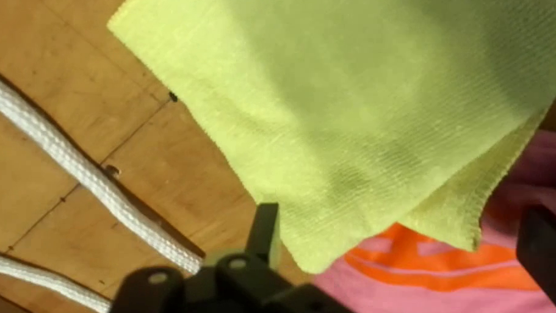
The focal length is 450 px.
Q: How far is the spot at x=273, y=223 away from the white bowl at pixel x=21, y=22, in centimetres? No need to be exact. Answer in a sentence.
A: I don't see any white bowl in this image.
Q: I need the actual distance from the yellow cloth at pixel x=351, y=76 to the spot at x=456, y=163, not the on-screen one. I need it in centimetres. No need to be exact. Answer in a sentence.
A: Taking depth into account, the yellow cloth at pixel x=351, y=76 and the spot at x=456, y=163 are 5 cm apart.
